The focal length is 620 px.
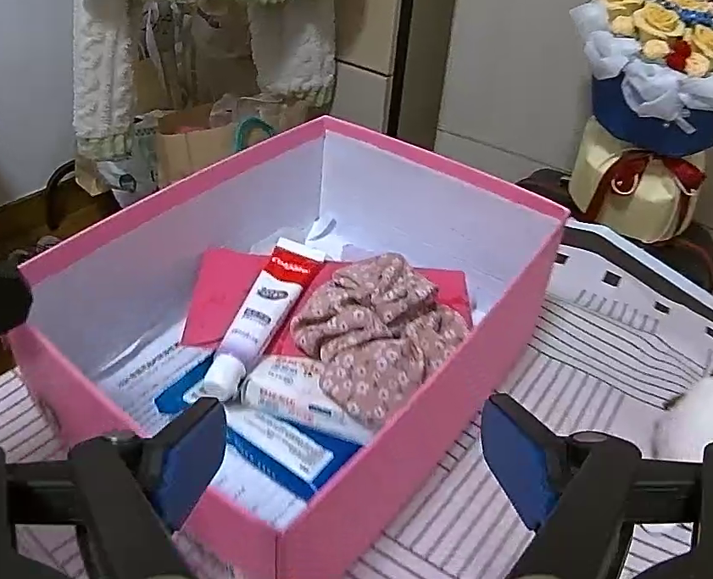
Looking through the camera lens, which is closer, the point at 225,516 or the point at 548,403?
the point at 225,516

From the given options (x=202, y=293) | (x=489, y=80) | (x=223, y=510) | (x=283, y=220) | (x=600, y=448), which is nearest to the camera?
(x=600, y=448)

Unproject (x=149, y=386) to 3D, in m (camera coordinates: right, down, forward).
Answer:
(-0.130, 0.062, 0.383)

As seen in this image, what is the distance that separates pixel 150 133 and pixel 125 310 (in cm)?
105.1

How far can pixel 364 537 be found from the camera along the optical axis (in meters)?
0.29

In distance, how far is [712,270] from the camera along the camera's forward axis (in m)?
0.86

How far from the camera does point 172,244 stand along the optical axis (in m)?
0.39

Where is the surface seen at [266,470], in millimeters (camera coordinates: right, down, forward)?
(-48, 98, 331)

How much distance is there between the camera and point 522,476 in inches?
4.54

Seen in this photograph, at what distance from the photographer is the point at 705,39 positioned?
64.9 centimetres

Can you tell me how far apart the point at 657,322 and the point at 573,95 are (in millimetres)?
633

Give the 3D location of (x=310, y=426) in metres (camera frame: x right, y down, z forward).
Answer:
(-0.025, 0.076, 0.346)

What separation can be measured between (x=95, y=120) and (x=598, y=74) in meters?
0.85

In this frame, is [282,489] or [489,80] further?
[489,80]

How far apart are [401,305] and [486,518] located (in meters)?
0.13

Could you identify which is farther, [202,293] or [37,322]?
[202,293]

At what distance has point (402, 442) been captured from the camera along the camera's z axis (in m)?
0.27

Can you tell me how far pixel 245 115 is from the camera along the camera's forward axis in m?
1.25

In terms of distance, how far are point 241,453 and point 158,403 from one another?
6.2 centimetres

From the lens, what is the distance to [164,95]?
1.56 metres

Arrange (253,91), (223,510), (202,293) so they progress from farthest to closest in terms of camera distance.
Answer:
1. (253,91)
2. (202,293)
3. (223,510)

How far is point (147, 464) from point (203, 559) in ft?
0.63

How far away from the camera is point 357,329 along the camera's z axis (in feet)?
1.12
